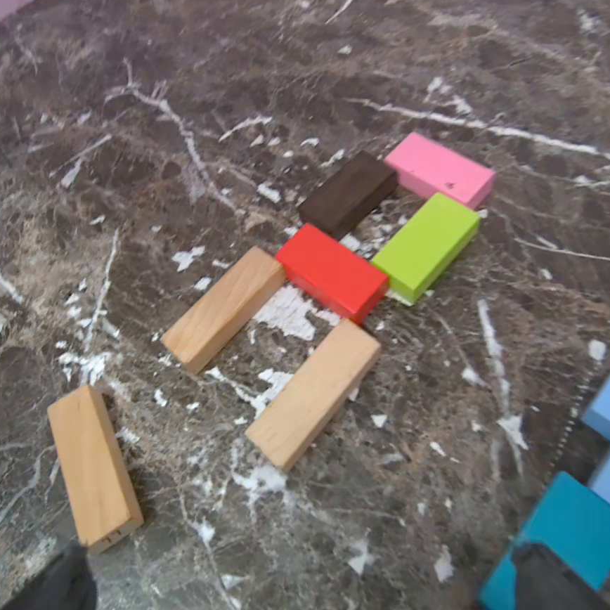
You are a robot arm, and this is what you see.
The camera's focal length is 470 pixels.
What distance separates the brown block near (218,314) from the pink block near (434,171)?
153 millimeters
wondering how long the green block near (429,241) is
63 millimeters
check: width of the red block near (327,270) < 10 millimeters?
no
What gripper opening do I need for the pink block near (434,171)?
33 millimeters
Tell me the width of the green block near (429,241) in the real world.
32 millimeters
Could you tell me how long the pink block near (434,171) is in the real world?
64 millimeters
